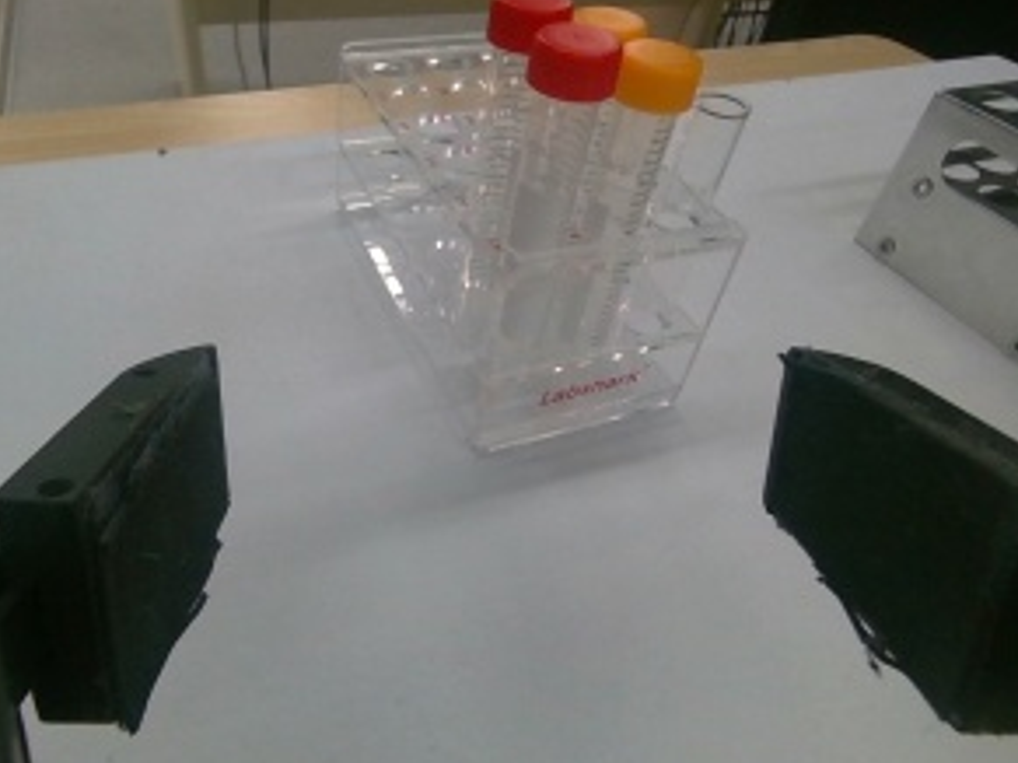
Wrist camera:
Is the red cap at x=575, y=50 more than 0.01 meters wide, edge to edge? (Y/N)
Y
